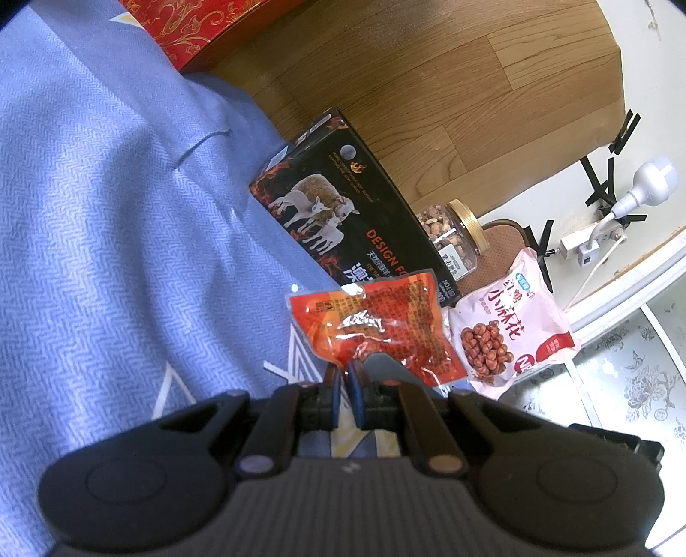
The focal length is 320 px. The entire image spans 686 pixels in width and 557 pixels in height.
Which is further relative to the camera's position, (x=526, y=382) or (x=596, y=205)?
(x=526, y=382)

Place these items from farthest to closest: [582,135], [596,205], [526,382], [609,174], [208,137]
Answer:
[526,382] > [596,205] > [609,174] > [582,135] > [208,137]

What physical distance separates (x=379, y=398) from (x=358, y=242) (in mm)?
164

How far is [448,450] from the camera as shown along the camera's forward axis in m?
0.062

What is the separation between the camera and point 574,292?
638 mm

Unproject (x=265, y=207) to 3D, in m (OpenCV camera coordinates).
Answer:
(-0.063, -0.063, 0.222)

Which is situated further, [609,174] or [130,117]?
[609,174]

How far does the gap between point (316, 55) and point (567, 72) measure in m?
0.353

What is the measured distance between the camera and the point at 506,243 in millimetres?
505

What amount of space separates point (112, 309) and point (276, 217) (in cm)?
16.1

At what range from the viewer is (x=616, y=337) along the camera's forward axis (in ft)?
2.021

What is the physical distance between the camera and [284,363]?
6.07 inches

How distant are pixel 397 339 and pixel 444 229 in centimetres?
27.3

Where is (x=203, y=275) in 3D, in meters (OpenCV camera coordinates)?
(-0.066, -0.008, 0.131)

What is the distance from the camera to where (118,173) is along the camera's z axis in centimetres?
10.2

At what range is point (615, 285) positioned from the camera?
62.5 centimetres

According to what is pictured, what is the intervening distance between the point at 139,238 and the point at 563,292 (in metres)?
0.788

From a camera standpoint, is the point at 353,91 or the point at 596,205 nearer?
the point at 353,91

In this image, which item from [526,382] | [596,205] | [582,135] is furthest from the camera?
[526,382]

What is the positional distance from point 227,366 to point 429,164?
40.4 centimetres

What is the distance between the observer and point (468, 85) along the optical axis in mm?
332

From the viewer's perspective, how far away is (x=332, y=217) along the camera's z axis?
0.232m

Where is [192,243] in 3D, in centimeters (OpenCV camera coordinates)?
(-7.4, -2.4, 13.4)
